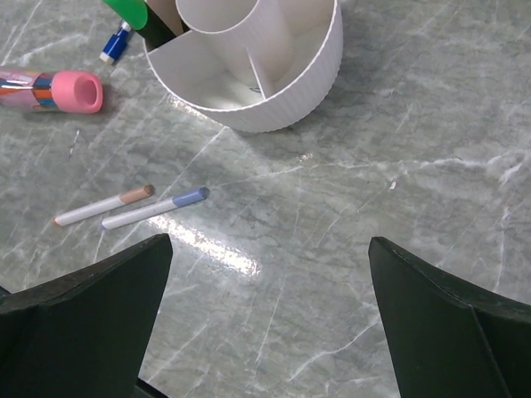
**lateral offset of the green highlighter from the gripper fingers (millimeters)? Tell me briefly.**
Approximately 93 millimeters to the left.

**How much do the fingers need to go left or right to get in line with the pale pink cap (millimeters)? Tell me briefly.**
201 millimeters to the left, approximately.

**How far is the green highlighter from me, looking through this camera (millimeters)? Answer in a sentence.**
It's about 216 millimeters away.

